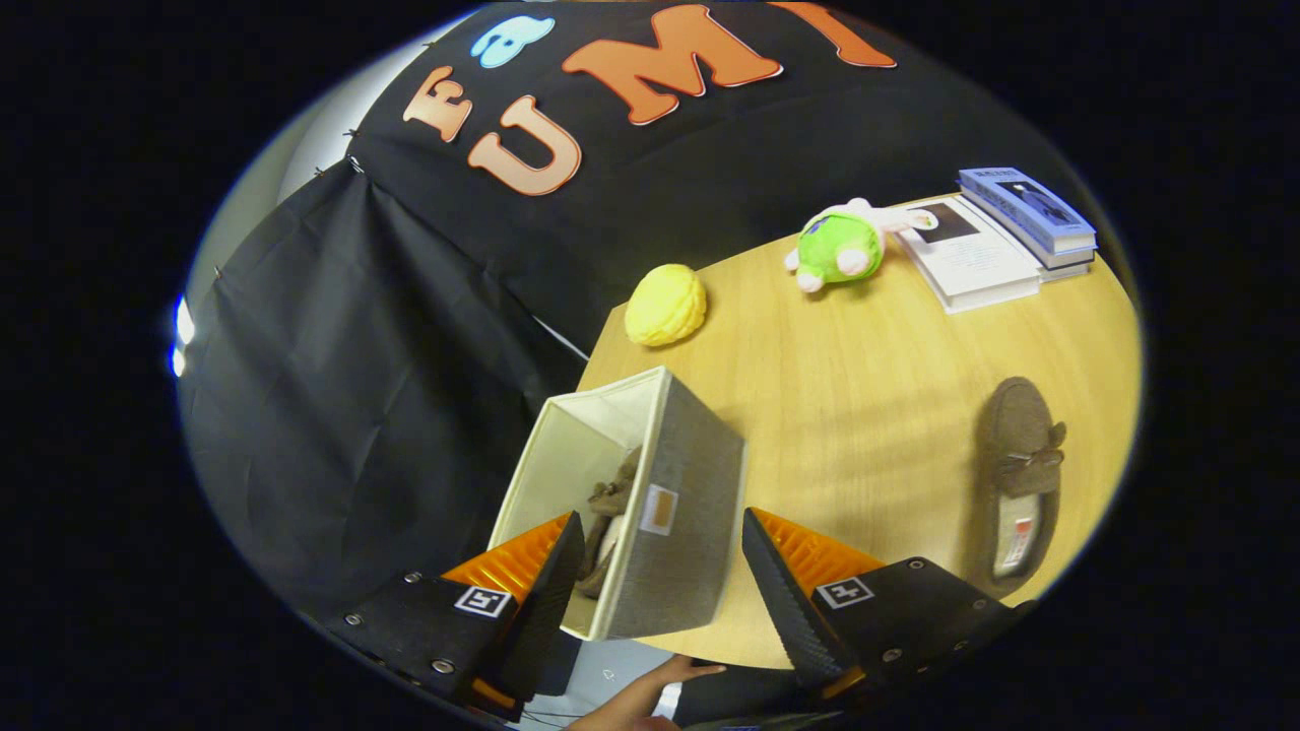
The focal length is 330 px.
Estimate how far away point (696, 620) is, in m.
0.229
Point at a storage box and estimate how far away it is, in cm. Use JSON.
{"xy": [650, 508], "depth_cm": 21.4}
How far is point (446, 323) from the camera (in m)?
0.880
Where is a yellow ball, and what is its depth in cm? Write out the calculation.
Position in the image: (665, 304)
Edge pixels: (623, 314), (707, 297)
Span in pixels = √((707 - 623)² + (314 - 297)²) = 86 px
True span ≈ 15.3 cm
Distance = focal length × true span / span in pixels = 330 × 15.3 / 86 = 58.7 cm
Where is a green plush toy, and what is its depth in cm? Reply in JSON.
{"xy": [843, 247], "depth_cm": 33.8}
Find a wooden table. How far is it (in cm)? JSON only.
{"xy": [863, 406], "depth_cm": 31.6}
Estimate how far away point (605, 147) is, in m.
0.558
